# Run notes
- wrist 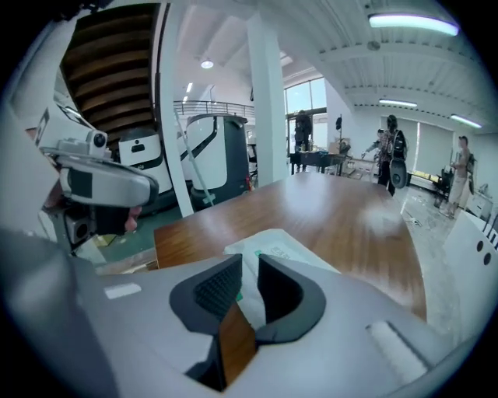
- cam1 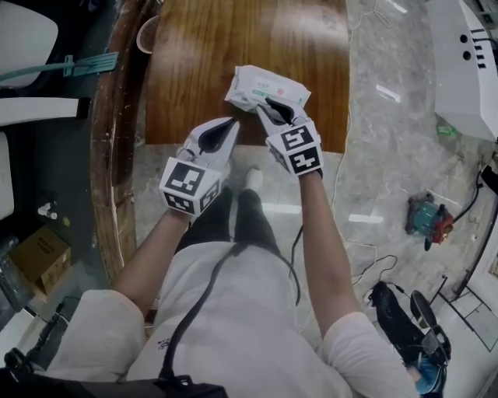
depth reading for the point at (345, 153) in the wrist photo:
7 ft.
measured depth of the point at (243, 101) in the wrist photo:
19 ft.
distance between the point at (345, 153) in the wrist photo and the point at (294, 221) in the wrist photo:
9 ft.
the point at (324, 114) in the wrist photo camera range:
15 ft.
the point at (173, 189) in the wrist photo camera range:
5 ft.
